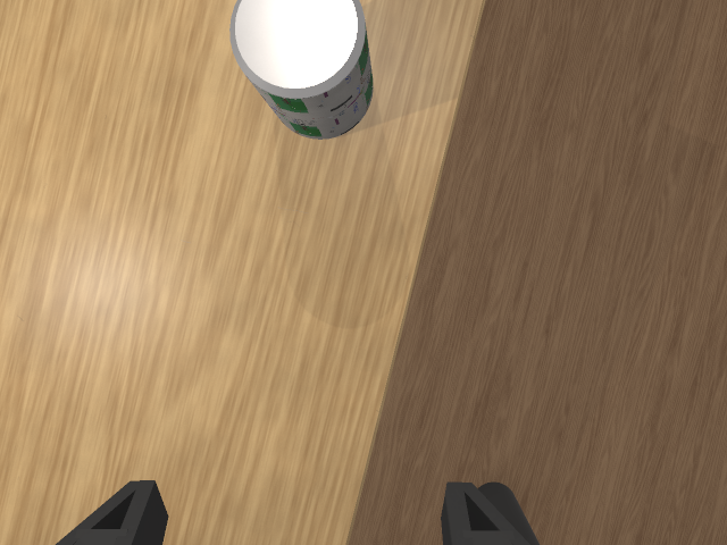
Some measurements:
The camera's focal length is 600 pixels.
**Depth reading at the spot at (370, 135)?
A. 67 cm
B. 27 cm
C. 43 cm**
C

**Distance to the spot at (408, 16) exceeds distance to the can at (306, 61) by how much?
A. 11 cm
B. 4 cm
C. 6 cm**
A

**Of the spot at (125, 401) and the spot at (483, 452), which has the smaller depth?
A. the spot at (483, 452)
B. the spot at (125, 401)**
B

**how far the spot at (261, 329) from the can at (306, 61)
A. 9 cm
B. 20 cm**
B

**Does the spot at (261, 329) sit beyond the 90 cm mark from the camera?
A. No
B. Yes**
A

